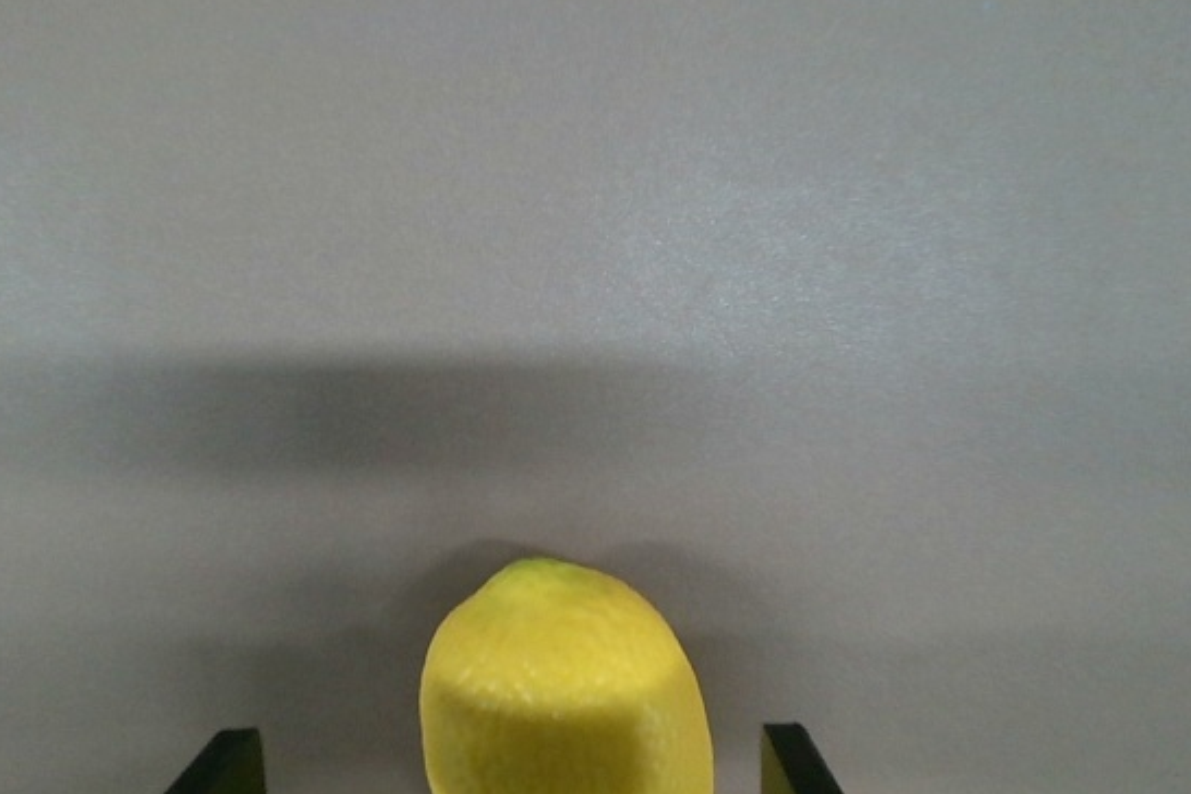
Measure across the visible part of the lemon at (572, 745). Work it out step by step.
Actual size ≈ 6.1 cm
Edge pixels: (426, 766), (706, 726)
Size in the image = √((706 - 426)² + (766 - 726)²) = 283 px
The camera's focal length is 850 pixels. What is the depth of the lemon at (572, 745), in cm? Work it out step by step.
Distance = focal length · actual size / size in the image = 850 · 6.1 / 283 = 18.3 cm
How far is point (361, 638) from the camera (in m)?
0.225
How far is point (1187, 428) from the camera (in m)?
0.210
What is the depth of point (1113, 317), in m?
0.208
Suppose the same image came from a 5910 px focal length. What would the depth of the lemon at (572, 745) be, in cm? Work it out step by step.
Distance = focal length · actual size / size in the image = 5910 · 6.1 / 283 = 127.4 cm
